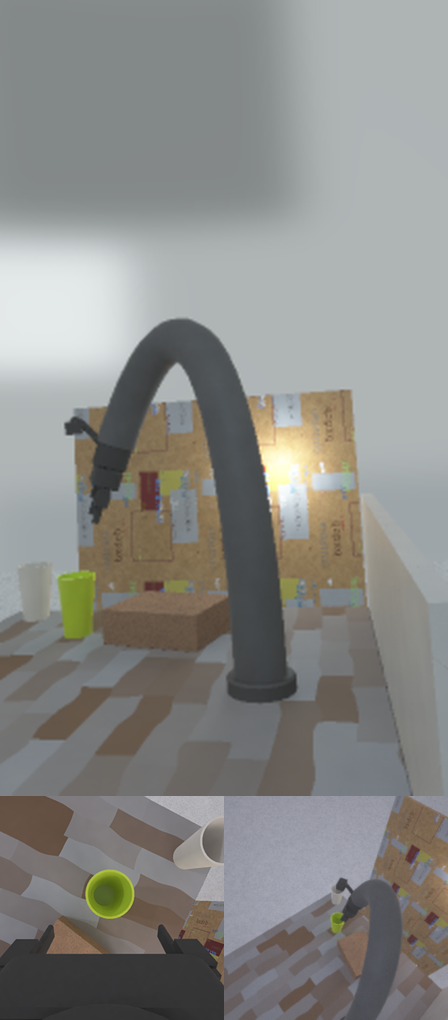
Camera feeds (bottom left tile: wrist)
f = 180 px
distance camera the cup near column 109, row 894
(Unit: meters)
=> 0.345 m.
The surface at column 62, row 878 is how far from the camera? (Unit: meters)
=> 0.336 m.
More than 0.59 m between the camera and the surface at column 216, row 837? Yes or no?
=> No.
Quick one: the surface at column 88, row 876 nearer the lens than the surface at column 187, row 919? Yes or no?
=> Yes.
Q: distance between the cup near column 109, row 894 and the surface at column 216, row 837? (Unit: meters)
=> 0.198 m.
